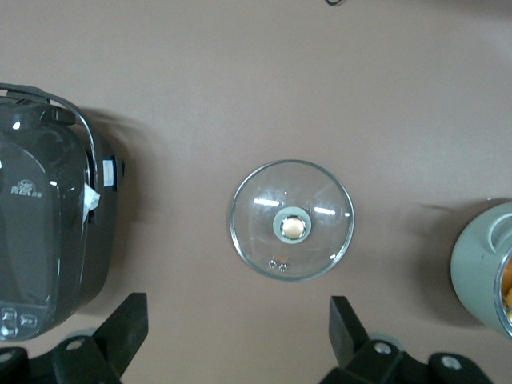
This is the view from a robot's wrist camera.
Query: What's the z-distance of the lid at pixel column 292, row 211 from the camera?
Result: 57.4 cm
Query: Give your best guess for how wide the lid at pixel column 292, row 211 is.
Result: 23.9 cm
